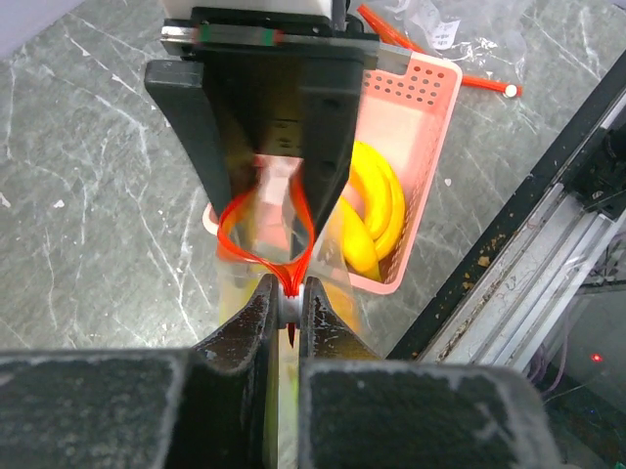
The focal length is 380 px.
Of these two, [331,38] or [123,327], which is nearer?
[331,38]

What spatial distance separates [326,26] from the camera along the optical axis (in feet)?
0.414

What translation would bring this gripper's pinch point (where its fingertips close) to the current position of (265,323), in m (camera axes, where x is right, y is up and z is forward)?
(-0.014, -0.004, -0.048)

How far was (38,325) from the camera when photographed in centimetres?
43.8

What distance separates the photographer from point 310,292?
0.428ft

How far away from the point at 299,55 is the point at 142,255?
0.403m

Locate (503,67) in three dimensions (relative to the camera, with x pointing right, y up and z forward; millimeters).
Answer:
(278, 246, 551)

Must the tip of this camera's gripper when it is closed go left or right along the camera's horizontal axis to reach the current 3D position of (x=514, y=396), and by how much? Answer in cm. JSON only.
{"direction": "right", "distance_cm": 1.6}

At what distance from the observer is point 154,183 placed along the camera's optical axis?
49.8cm

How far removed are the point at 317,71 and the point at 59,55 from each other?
63.1 cm

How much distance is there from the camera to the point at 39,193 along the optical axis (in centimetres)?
49.5

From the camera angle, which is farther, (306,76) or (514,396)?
(306,76)

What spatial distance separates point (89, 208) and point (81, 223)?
0.83 inches

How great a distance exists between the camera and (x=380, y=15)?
0.569 meters

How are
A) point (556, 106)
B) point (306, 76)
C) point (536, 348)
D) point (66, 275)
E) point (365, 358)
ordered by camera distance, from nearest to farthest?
point (365, 358)
point (306, 76)
point (536, 348)
point (66, 275)
point (556, 106)

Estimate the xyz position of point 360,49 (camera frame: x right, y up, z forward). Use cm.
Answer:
(1.6, 6.2, 12.6)

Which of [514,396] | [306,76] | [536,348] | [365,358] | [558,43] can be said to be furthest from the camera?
[558,43]

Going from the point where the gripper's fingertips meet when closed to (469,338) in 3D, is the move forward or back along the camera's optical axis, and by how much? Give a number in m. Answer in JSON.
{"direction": "forward", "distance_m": 0.275}

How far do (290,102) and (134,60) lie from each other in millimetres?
540

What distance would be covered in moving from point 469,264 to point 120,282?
0.419 metres

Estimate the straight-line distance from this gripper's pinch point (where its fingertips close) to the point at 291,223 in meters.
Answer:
0.035

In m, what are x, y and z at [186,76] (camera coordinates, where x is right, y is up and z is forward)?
(-0.043, 0.055, 0.129)

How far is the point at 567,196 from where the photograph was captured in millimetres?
480

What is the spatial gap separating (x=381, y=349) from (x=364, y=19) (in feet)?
1.425

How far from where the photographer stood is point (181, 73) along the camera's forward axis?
5.10 inches

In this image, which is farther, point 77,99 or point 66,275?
point 77,99

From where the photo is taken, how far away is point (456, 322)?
430mm
